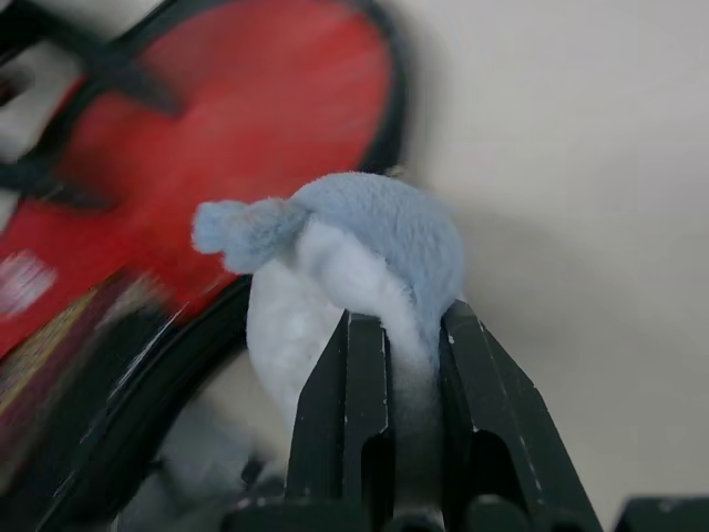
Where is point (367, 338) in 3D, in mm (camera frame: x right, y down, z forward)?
(3, 12, 70)

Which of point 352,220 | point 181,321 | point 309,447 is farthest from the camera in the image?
point 181,321

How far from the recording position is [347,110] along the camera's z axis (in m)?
0.173

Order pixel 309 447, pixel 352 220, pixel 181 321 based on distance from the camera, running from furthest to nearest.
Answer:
pixel 181 321
pixel 352 220
pixel 309 447

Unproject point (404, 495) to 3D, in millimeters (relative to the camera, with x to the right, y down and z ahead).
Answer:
(9, 35, 66)

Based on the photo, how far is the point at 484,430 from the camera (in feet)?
0.191

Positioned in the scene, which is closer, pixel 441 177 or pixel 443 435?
pixel 443 435

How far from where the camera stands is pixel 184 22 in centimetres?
21.7

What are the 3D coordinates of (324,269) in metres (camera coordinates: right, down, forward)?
(-0.005, 0.001, 0.084)

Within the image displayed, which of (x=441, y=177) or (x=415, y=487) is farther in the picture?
(x=441, y=177)

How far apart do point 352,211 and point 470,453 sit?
4.6 centimetres

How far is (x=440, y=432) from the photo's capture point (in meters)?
0.068

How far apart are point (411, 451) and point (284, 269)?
47mm

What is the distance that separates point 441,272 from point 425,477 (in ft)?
0.110

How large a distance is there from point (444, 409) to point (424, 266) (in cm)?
2.4

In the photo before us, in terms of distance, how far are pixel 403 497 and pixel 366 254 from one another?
0.128 ft

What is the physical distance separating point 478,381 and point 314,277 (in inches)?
1.50

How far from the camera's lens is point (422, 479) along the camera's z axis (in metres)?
0.067

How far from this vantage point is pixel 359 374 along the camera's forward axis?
0.212 ft

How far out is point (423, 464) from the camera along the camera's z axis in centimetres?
6.7

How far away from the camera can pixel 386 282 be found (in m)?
0.074

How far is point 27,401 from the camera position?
0.158 metres

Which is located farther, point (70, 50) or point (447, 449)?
point (70, 50)
